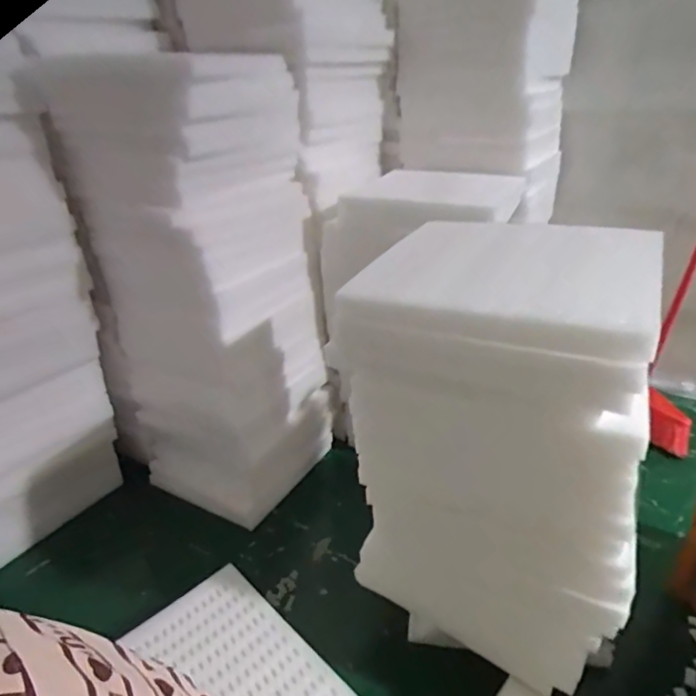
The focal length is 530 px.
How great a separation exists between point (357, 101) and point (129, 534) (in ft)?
3.708

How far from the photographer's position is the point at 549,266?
696 millimetres

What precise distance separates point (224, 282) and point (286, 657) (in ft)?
2.155

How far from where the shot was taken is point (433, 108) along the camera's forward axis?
134.4 cm

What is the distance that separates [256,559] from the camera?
1131 mm

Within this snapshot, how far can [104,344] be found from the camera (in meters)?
1.153

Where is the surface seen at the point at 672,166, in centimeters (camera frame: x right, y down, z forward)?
(91.1, -50.8, 148.0)

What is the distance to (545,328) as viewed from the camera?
0.546 metres

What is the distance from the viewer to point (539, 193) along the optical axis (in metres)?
1.352

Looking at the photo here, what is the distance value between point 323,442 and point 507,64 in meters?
1.021

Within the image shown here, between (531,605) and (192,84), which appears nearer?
(531,605)

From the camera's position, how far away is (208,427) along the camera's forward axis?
1.227 metres

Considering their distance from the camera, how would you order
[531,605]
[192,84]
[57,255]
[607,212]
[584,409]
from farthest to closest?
[607,212] > [57,255] > [192,84] > [531,605] > [584,409]

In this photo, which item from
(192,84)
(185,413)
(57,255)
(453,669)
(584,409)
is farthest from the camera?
(185,413)

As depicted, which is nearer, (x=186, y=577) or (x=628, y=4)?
(x=186, y=577)

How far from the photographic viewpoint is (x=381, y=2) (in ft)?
4.299

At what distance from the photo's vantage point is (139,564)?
1.124 metres

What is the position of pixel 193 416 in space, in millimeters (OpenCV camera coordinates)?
(-365, 162, 1245)

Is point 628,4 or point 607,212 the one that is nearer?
point 628,4

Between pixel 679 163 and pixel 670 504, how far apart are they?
0.926 m

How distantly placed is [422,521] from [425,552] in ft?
0.193

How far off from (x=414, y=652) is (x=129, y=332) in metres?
0.898

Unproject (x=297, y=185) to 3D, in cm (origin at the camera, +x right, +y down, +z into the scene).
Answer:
(-10.9, -35.1, 114.1)
